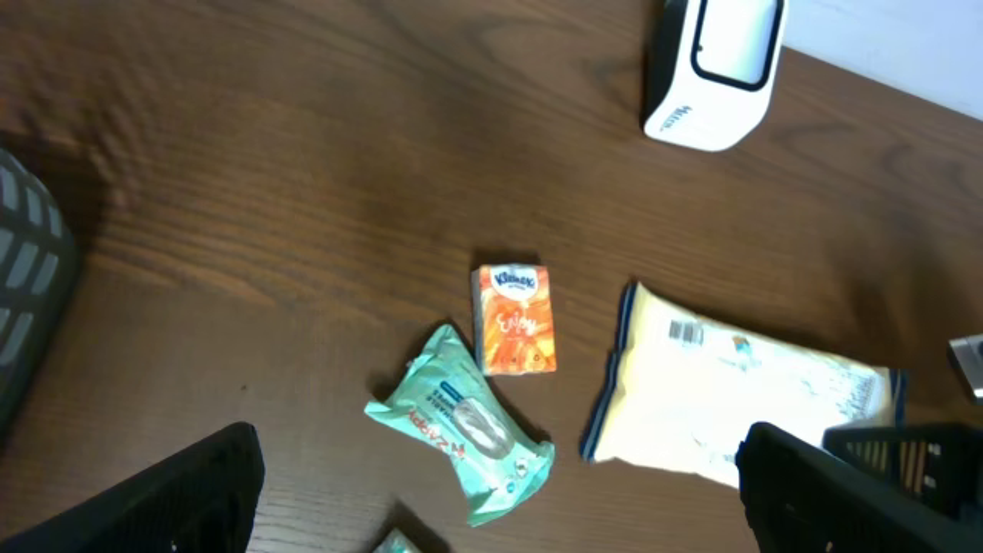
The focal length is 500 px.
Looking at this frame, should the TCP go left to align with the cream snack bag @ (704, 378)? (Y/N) N
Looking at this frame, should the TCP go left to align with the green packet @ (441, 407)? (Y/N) Y
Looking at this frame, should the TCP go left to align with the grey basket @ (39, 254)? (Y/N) Y
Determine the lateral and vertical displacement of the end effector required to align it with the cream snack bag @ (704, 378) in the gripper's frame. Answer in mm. It's 160 millimetres to the right and 165 millimetres down.
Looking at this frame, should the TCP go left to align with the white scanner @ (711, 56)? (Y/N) N
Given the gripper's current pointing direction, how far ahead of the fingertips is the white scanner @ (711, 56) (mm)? About 348 millimetres along the axis.
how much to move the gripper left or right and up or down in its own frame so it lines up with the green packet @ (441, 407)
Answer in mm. In the end effector's frame, pointing the fingers straight at the green packet @ (441, 407) calls for a shift of 33 millimetres to the left and 135 millimetres down.
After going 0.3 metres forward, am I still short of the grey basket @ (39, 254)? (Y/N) N
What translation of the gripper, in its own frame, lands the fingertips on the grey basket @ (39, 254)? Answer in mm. The hand-frame displacement from the fingertips to the grey basket @ (39, 254) is 221 millimetres to the left, 23 millimetres down and 149 millimetres forward.
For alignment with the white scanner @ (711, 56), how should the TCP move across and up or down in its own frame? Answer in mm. The sideways and vertical offset from the gripper's axis to the white scanner @ (711, 56) is 167 millimetres to the right and 57 millimetres up.
